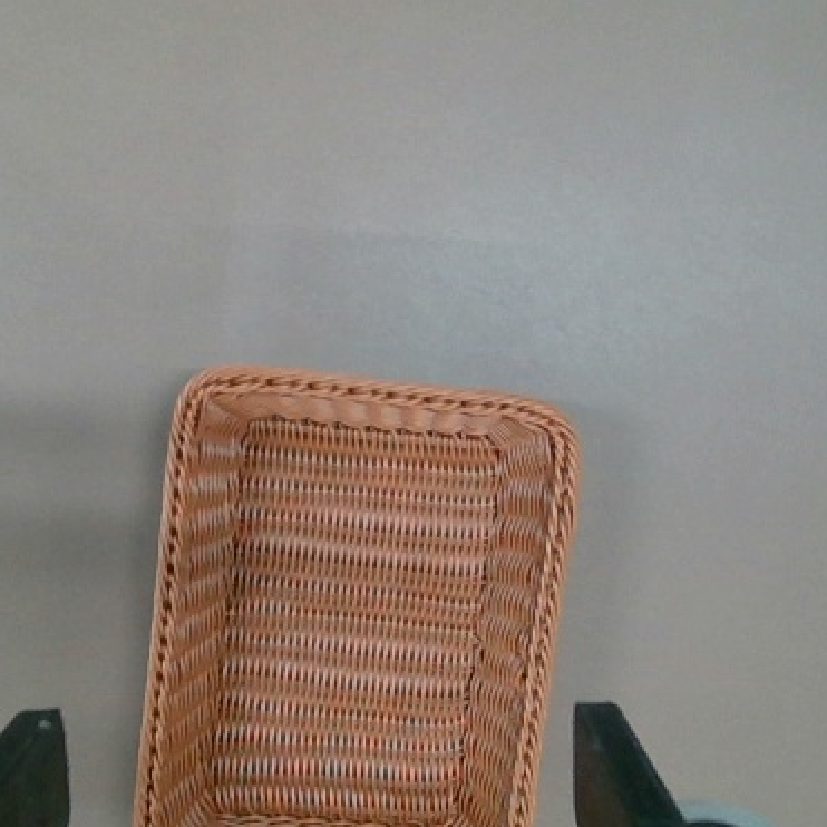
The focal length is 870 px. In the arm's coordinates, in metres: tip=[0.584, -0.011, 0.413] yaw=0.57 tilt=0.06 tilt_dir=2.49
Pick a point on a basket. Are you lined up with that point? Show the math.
Basket: at (364, 536)
Where the gripper would land: (368, 461)
Error right in the picture ~ -0.004 m
Error up in the picture ~ -0.050 m
Picture right, in the arm's axes = (cos(yaw), sin(yaw)) = (cos(0.57), sin(0.57)) = (0.842, 0.540)
Picture up, in the arm's axes = (-sin(yaw), cos(yaw)) = (-0.540, 0.842)
Move = error right * picture right + error up * picture up = -0.004 * (0.842, 0.540) + (-0.050) * (-0.540, 0.842) = (0.024, -0.044) m
Target = tip + move = (0.584, -0.011) + (0.024, -0.044) = (0.608, -0.055) m
Length of the move = sqrt(0.024**2 + (-0.044)**2) = 0.050 m
Lined up (within 0.02 m)? 0.050 >= 0.02, so no
